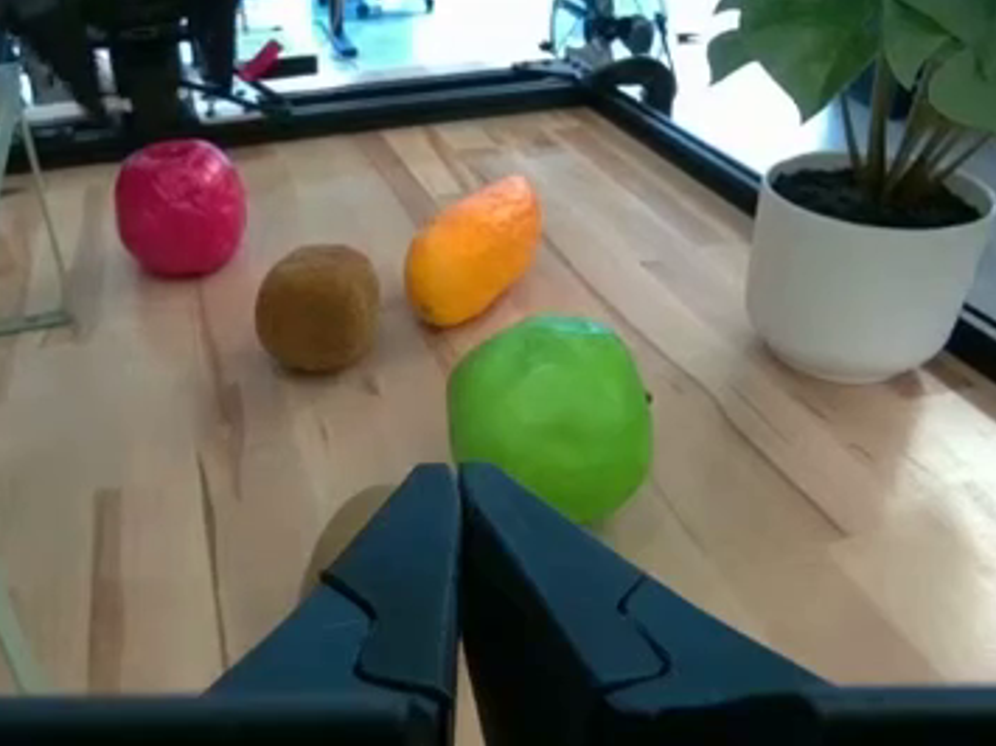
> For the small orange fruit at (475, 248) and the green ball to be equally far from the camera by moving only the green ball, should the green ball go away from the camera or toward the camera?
away from the camera
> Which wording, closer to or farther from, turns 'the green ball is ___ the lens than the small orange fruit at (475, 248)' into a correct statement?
closer to
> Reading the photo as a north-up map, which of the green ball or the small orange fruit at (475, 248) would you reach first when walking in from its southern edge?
the green ball
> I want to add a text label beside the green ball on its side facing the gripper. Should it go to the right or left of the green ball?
left
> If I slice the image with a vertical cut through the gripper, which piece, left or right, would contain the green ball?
right
